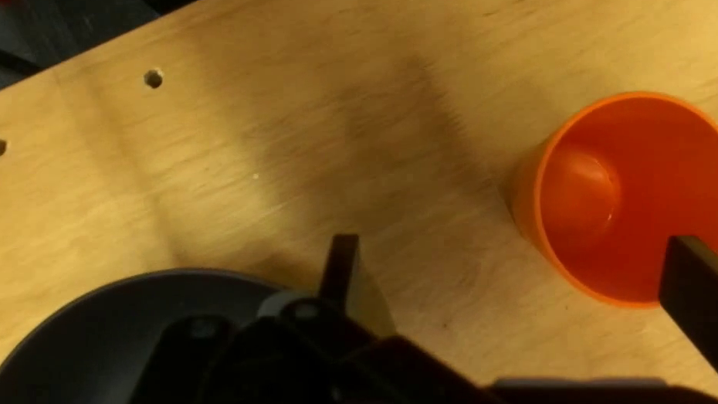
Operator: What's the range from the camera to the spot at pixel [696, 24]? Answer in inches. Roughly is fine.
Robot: Close to 11 inches.
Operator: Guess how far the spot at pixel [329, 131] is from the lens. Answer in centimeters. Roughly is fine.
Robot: It's roughly 28 centimeters from the lens.
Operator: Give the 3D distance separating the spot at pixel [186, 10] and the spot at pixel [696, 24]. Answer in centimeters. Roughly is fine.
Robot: I'd say 25 centimeters.
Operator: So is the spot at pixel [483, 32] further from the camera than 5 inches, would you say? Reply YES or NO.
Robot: YES
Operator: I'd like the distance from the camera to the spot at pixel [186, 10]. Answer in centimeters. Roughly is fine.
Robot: The spot at pixel [186, 10] sits about 28 centimeters away.
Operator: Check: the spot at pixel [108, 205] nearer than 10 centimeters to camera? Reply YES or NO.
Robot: NO
